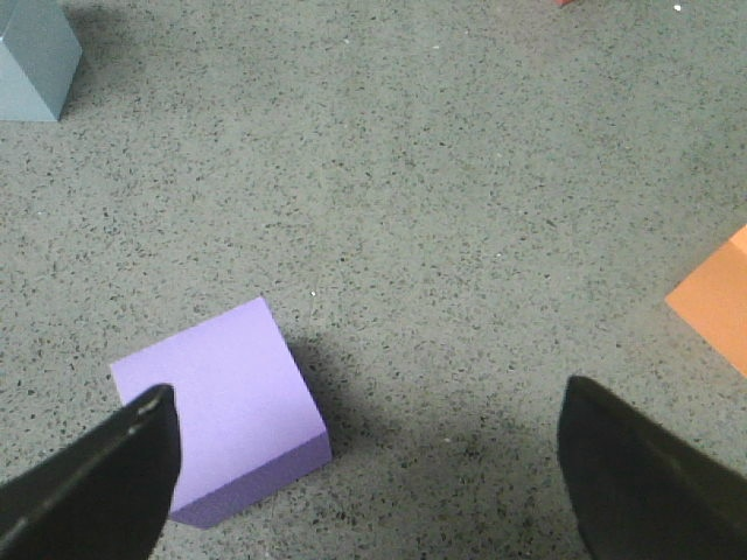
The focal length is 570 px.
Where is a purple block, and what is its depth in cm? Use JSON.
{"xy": [252, 428], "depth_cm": 20.4}
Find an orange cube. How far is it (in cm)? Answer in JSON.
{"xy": [709, 300], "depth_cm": 27.4}
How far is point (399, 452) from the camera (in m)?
0.260
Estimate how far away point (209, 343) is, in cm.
21.8
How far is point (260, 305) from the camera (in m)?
0.225
